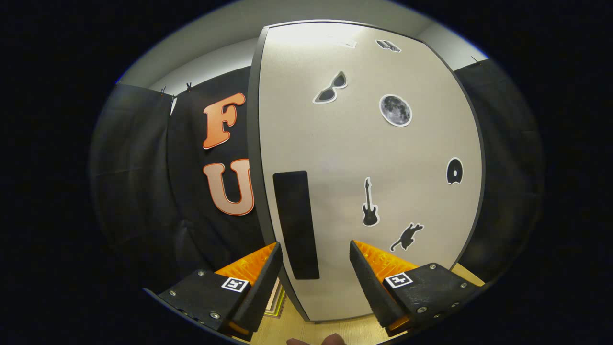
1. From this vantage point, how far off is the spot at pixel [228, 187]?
Around 62.0 centimetres.
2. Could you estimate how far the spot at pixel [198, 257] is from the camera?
That's 58.1 centimetres.
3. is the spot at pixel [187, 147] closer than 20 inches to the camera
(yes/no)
no
